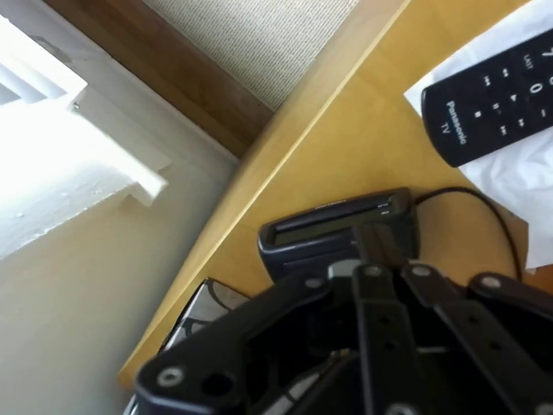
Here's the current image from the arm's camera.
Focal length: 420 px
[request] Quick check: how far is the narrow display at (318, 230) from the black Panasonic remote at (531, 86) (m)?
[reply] roughly 0.139 meters
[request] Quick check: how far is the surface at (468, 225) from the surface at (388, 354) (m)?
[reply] roughly 0.212 meters
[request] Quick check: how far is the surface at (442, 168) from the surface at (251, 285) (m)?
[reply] roughly 0.155 meters
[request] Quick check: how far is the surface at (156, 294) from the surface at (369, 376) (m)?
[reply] roughly 0.494 meters
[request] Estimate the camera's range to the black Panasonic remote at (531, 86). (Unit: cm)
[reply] roughly 21.8 centimeters
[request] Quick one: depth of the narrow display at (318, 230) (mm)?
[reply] roughly 254 millimeters
